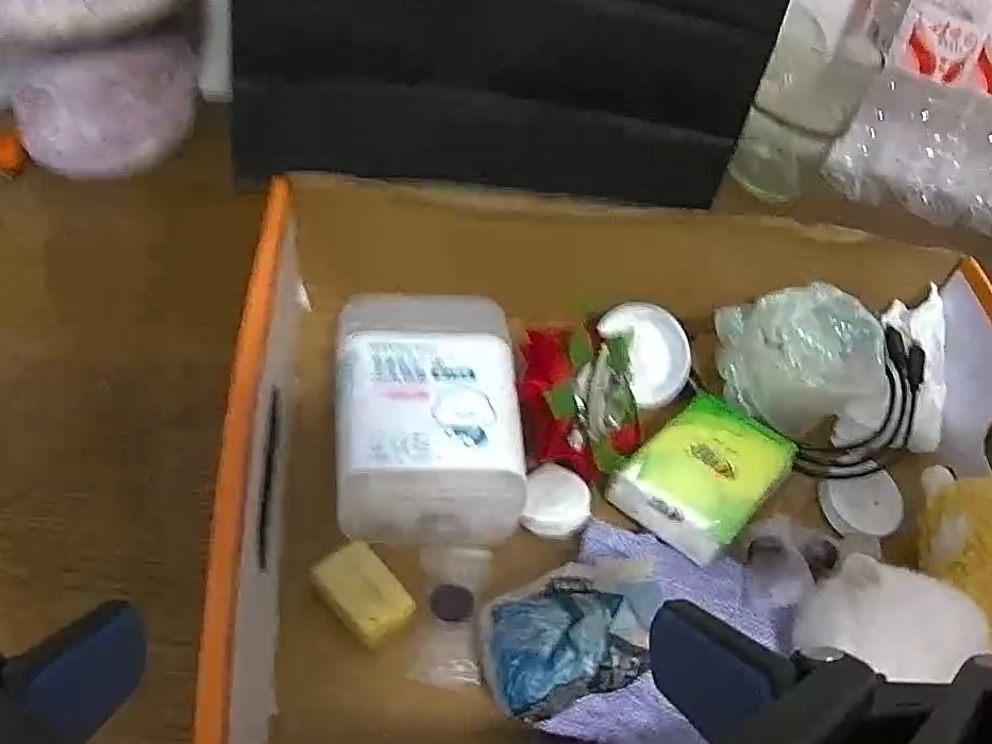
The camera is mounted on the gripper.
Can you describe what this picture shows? A gripper's dark jaws hover over an open box on a wooden surface, holding a jumble of items such as a large bottle, a green packet, crumpled plastic, round white lids, a black cable and a purple cloth.
how long the yellow eraser-like block at (364, 593) in real life approx. 1.4 inches
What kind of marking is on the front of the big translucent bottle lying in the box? It has a white label with printed lettering and a rounded picture on it.
Please report the distance between the lens and the yellow eraser-like block at (364, 593). approx. 10.3 inches
Would a ruler show the yellow eraser-like block at (364, 593) as wider than 2.1 inches? no
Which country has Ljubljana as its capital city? Slovenia
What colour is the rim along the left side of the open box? The rim on that side is orange.
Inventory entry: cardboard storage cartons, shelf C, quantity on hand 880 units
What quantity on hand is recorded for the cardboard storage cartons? 880 units
